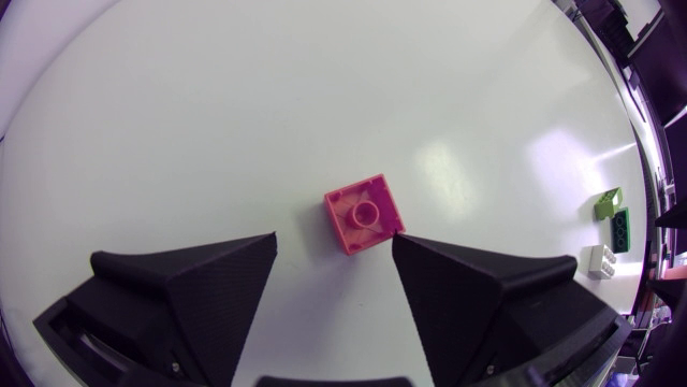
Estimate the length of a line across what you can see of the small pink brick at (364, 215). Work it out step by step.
Real size ~ 3.1 cm
Edge pixels: (352, 185), (375, 243)
Size in the image = sqrt((375 - 352)**2 + (243 - 185)**2) = 62 px
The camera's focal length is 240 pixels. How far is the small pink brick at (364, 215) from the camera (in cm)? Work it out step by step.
Distance from the camera = focal length * real size / size in the image = 240 * 3.1 / 62 = 12.0 cm
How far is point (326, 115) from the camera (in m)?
0.151
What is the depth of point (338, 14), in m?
0.177
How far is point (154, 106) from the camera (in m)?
0.143
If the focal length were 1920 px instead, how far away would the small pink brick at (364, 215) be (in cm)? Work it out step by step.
Distance from the camera = focal length * real size / size in the image = 1920 * 3.1 / 62 = 96.0 cm
